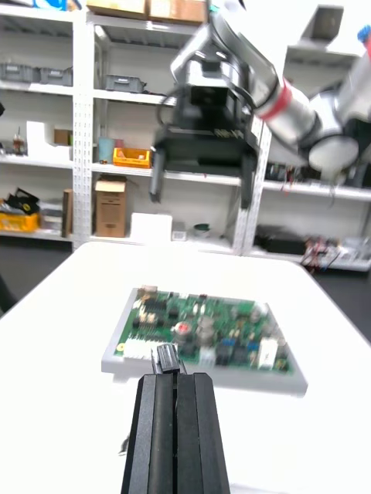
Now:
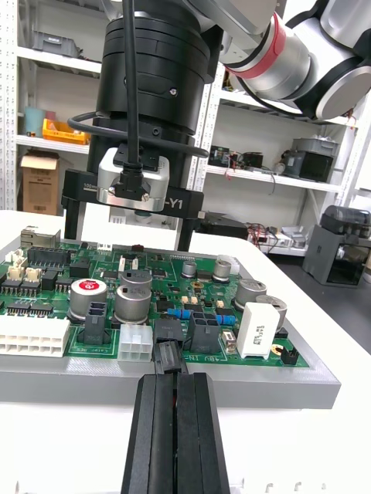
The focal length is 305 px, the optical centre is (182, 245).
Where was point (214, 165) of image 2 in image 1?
[270, 181]
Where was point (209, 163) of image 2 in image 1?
[266, 179]
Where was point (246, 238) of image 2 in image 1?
[303, 252]
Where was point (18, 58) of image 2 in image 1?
[94, 98]
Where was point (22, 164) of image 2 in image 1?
[96, 188]
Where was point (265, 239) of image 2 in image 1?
[324, 253]
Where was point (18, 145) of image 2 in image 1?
[92, 172]
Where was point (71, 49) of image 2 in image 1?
[137, 85]
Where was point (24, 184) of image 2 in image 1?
[97, 205]
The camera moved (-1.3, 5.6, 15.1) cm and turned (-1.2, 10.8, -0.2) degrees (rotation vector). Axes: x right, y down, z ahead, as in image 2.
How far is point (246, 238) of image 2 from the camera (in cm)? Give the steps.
Same point in image 1: (303, 252)
Lens distortion: small
With the camera's turn undone = (303, 252) rotated by (1.2, -10.8, 0.2) degrees = (240, 246)
Parallax in y = 246 − 238 = 8 px, too small to triangulate
Depth ≈ 272.3 cm
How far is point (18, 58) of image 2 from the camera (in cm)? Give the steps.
Same point in image 1: (94, 98)
Lens distortion: too large to triangulate
Depth ≈ 202.1 cm
